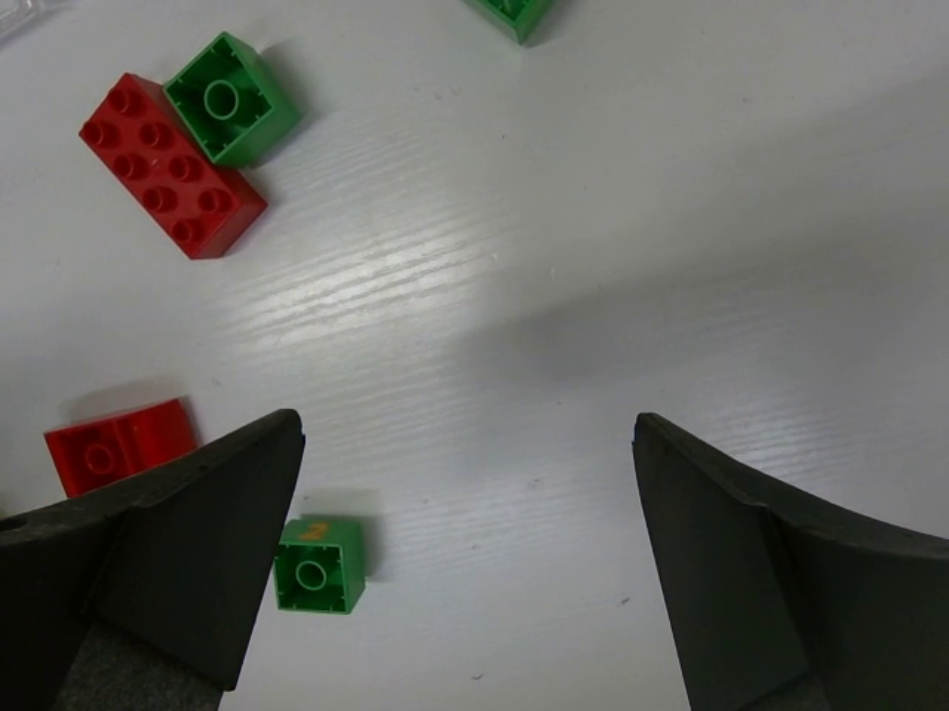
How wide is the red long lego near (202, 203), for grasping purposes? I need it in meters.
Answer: That'd be about 0.030 m.
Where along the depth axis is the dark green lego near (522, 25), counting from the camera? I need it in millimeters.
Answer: Around 186 mm.
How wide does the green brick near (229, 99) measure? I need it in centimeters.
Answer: It measures about 3.6 cm.
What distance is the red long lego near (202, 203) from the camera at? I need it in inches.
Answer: The red long lego near (202, 203) sits about 8.3 in away.
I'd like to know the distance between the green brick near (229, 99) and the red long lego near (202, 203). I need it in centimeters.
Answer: Just about 3.9 cm.
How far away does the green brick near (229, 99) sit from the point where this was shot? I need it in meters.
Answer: 0.208 m from the camera.
